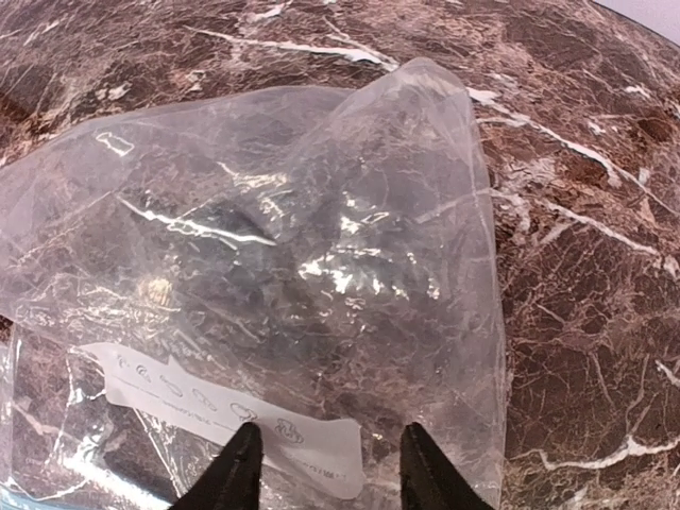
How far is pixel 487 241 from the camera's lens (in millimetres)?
153

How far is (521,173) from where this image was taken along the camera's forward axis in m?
0.159

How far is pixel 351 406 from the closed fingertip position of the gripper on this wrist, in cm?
4.9

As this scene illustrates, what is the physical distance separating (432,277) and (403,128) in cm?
7.4

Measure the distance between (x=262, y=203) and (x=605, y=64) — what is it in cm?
24.4

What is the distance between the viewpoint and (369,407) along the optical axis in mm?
140

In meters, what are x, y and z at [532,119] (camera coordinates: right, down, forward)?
(0.109, -0.073, 0.166)

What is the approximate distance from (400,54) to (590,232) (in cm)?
13.8

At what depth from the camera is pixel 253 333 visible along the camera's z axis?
14.9cm

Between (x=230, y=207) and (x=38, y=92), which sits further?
(x=38, y=92)

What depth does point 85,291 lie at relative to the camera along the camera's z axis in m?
0.157

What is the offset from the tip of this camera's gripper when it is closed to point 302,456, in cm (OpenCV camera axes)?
(-1.2, 3.2, 4.3)

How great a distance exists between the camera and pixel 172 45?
0.623ft

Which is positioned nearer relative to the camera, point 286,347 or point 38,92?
point 286,347

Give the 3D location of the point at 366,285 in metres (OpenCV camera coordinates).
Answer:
(0.015, 0.012, 0.151)

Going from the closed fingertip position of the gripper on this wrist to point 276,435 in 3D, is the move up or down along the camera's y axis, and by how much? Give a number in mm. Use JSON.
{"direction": "down", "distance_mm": 23}

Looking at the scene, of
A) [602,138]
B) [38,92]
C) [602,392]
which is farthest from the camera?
[38,92]

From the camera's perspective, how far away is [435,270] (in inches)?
5.96

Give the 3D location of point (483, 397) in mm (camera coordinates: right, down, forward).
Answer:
(66, 60, 138)

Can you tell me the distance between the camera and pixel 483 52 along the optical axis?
0.177 metres

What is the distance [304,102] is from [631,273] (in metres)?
0.194

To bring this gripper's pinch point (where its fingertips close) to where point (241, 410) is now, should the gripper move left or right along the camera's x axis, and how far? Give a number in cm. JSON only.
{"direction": "left", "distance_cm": 3.8}

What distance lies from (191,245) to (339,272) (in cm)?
6.9

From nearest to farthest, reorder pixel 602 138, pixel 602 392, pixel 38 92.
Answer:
pixel 602 392, pixel 602 138, pixel 38 92

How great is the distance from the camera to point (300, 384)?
0.471ft

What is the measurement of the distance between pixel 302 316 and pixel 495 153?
121 millimetres
